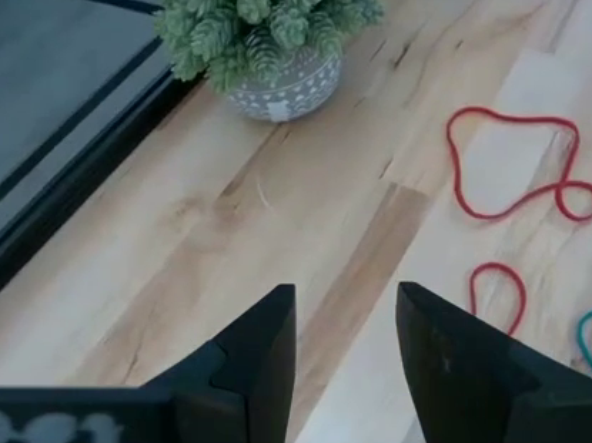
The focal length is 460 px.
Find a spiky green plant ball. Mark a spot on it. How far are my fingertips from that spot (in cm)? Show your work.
Where the fingertips would meet: at (351, 304), depth: about 11.0 cm
Spiky green plant ball: at (250, 12), depth: about 24.5 cm
Ahead = object depth - fingertip depth = 24.5 - 11.0 = 13.5 cm
Right of the fingertips: about -4.1 cm
Down from the fingertips: about -13.2 cm
Total distance = sqrt(ahead^2 + right^2 + down^2) = sqrt(13.5^2 + (-4.1)^2 + (-13.2)^2) = 19.3 cm
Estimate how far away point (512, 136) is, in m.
0.293
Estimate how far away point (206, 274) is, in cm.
28.3
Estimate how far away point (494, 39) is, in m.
0.346
